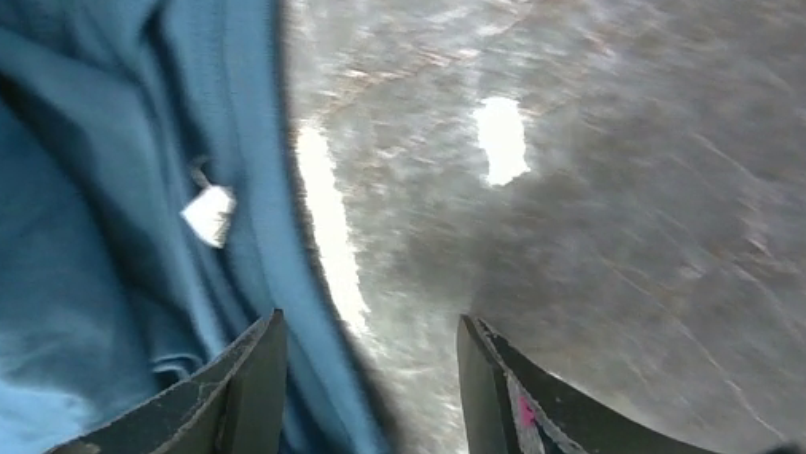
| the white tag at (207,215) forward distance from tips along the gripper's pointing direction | 36 mm |
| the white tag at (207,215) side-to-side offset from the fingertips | left: 45 mm |
